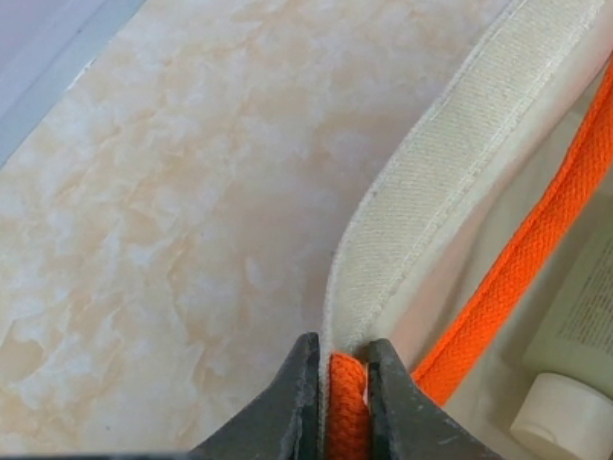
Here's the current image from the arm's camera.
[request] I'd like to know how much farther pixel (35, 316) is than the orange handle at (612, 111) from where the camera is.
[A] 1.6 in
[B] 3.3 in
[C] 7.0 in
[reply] [C]
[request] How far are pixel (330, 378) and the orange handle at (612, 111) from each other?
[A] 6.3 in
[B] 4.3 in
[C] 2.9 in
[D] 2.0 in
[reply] [B]
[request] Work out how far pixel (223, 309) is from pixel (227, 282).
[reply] 0.6 in.
